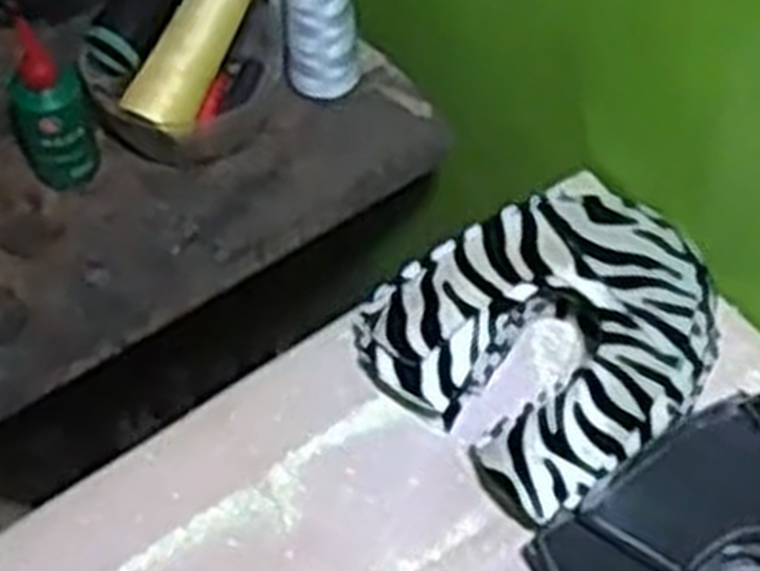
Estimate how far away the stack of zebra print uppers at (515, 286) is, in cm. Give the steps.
Endpoints: (443, 433), (680, 232)
True span: about 16.8 cm
Span in pixels = sqrt((680 - 443)^2 + (433 - 232)^2) = 311 px
Focal length: about 1410 px
Depth = focal length * true span / span in pixels = 1410 * 16.8 / 311 = 76.2 cm
